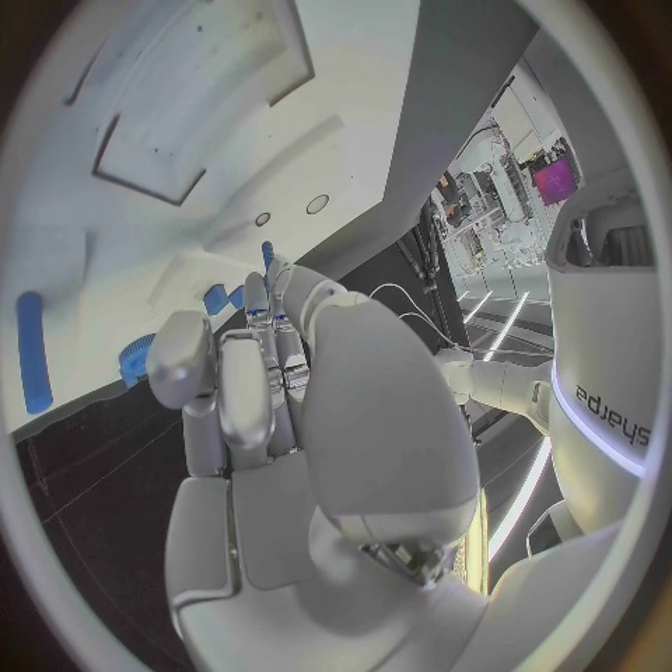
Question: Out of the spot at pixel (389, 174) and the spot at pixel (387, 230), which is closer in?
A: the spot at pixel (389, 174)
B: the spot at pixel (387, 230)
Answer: A

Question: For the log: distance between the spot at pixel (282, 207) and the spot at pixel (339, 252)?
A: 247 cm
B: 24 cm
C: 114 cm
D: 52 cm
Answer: B

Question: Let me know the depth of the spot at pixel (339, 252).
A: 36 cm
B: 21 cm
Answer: A

